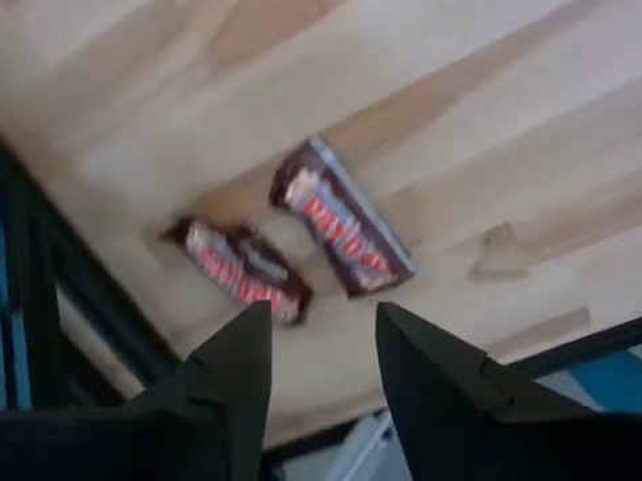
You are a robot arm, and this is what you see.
Q1. Given the spot at x=439, y=374 and the spot at x=344, y=193, return the one farther from the camera.
A1. the spot at x=344, y=193

Q2. Estimate how far from the lens the spot at x=242, y=226 is.
A2. about 232 millimeters

Q3. Measured from the camera, is the spot at x=213, y=221 farther than the spot at x=104, y=91?
A3. yes

Q4. From this vantage point, how far off is the spot at x=403, y=299?
A4. about 261 millimeters

